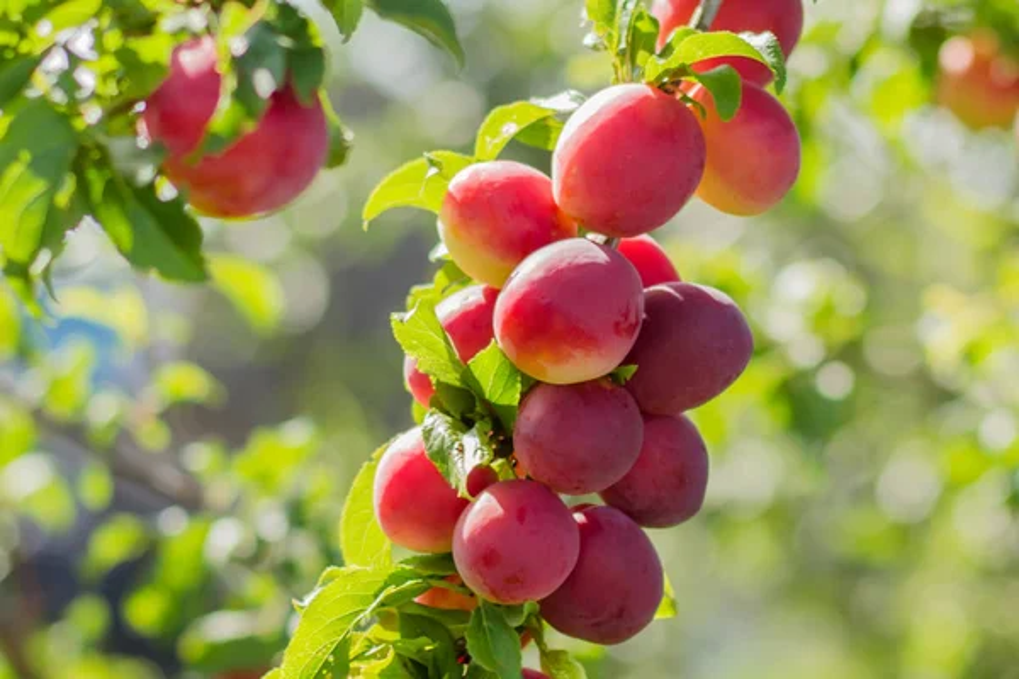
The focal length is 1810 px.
What's the camera's distance to the background leaf at [364, 521]?

Approximately 55.8cm.

